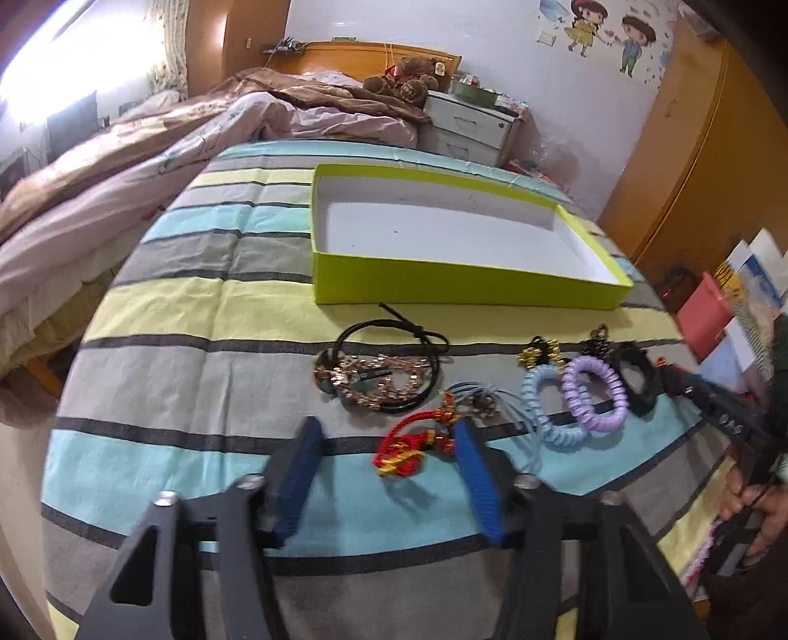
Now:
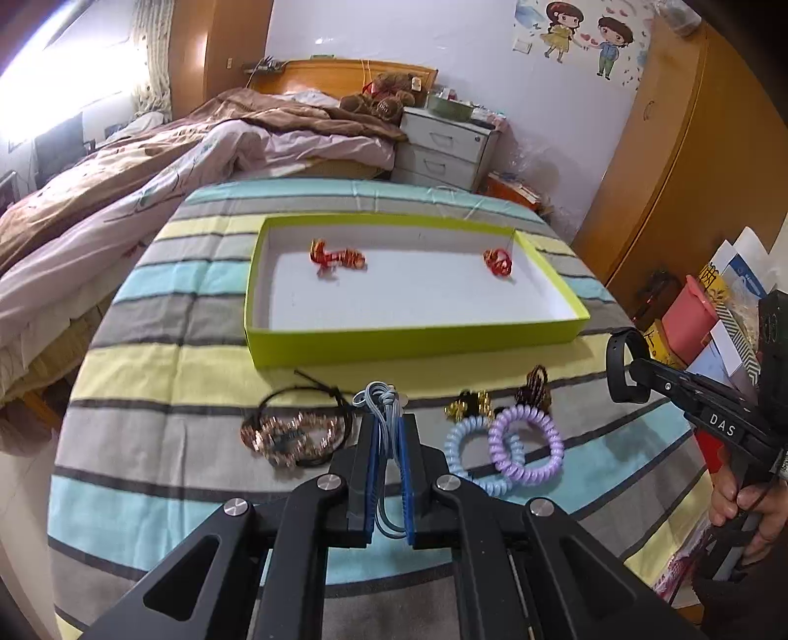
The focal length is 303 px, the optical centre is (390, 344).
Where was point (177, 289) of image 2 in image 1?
[218, 227]
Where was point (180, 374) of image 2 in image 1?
[224, 308]
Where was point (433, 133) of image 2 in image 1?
[457, 117]
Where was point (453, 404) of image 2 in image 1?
[526, 350]
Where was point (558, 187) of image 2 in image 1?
[578, 178]
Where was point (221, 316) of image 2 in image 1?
[272, 252]
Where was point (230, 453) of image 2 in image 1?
[289, 395]
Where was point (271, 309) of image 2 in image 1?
[328, 247]
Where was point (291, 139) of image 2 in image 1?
[317, 114]
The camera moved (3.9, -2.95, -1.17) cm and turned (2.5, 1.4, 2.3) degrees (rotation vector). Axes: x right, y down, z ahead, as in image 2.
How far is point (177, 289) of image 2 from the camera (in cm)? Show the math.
In image 1: (218, 227)
Lens distortion: too large to triangulate
Depth by eye ≈ 20.5 cm
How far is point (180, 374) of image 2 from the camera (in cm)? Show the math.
In image 1: (224, 308)
Lens distortion: too large to triangulate
Depth by eye ≈ 16.1 cm
